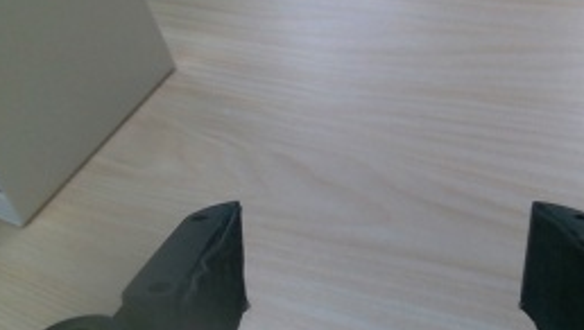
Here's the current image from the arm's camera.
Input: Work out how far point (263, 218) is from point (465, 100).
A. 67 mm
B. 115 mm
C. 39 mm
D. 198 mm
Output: B
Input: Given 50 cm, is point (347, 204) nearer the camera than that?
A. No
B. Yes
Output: B
